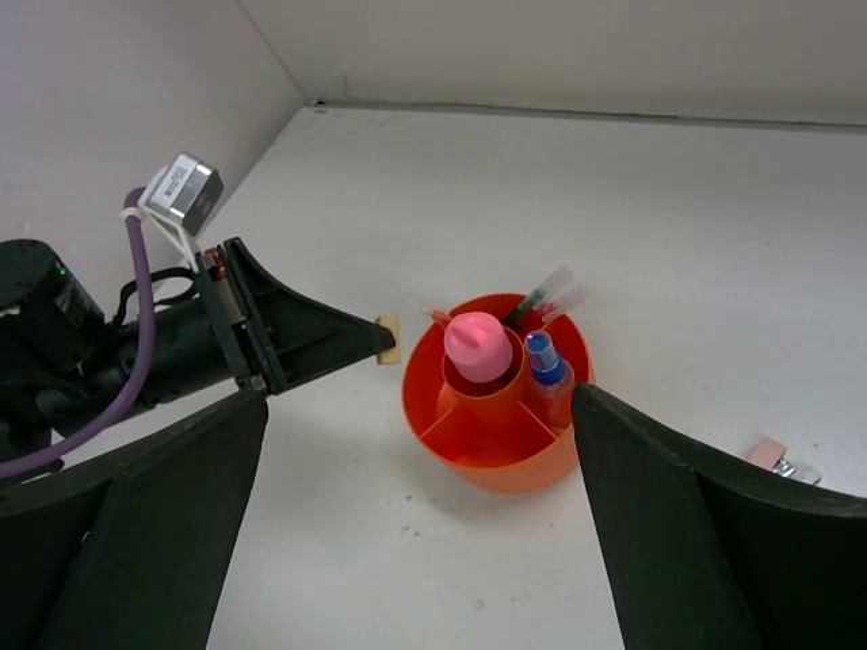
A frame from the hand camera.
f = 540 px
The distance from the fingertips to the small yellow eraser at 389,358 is 21.4 cm.
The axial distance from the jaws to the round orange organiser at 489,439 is 13.3 cm.
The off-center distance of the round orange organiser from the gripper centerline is 5.0 cm right.
